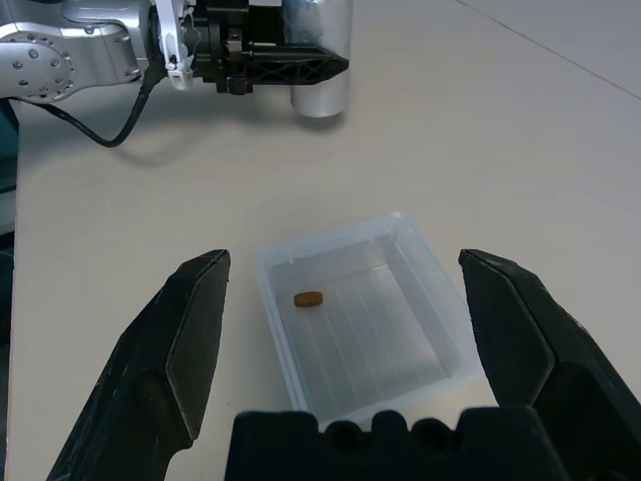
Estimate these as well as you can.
Checking: how far is point (101, 54) from point (74, 17), in centimetres? Digits only.
2.6
Work out which of point (101, 54) and point (72, 413) is closer to the camera.
point (72, 413)
Given point (112, 81) and point (560, 319), return the one farther from the camera.
point (112, 81)
